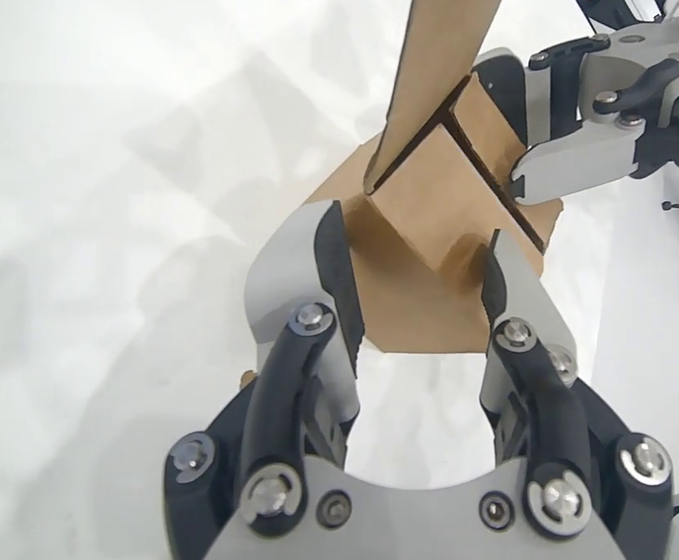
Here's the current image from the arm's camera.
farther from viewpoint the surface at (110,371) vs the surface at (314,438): The surface at (110,371).
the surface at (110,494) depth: 6 in.
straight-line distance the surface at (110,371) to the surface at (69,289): 1 in.
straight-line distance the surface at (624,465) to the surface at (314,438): 2 in.
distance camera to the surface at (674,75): 4 in.
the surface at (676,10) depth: 66 in.
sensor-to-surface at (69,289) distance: 6 in.
